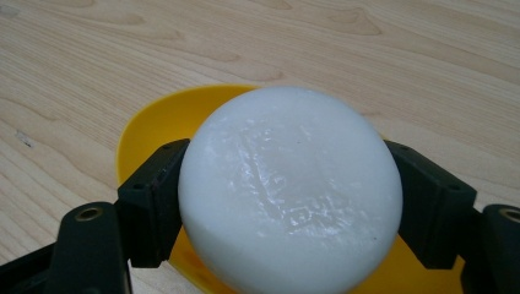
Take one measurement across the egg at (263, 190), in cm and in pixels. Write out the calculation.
Actual size ≈ 5.5 cm
Edges: (179, 190), (400, 190)
Size in the image = 400 - 179 = 221 px
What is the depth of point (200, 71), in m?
0.18
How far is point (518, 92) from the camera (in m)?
0.16
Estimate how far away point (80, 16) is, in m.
0.21
